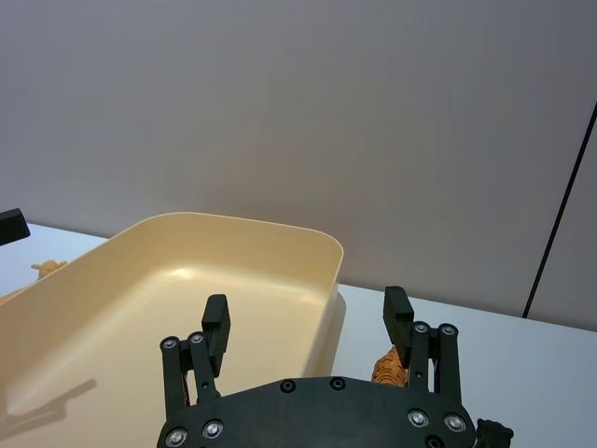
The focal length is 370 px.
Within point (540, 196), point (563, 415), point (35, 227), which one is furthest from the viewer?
point (35, 227)

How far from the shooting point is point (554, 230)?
35.9 centimetres

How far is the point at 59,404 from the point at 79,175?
0.328 metres

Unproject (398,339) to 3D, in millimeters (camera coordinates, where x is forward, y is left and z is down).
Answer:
(157, -43, 49)

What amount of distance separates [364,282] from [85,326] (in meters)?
0.311

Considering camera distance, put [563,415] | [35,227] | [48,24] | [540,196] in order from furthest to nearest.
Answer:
[35,227] > [48,24] > [540,196] > [563,415]

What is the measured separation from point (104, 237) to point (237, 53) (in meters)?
0.356

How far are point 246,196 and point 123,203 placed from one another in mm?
196

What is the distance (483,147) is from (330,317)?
222mm

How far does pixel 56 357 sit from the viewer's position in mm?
337

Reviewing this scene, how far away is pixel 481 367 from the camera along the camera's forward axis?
347 millimetres

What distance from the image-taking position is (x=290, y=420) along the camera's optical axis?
0.103 metres

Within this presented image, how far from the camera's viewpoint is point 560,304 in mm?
389

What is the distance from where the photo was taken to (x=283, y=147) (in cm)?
40.9

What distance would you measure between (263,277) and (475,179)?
25.9cm

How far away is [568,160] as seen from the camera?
1.077 feet

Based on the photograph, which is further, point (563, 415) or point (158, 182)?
point (158, 182)

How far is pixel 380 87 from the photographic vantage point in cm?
35.1

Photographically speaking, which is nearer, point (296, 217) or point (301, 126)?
point (301, 126)

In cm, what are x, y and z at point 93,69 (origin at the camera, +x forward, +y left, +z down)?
(43.7, 24.5, -18.6)

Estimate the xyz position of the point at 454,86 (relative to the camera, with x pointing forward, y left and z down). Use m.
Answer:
(0.331, -0.143, -0.125)

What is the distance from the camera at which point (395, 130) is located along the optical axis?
364mm

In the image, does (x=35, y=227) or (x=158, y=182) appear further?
(x=35, y=227)
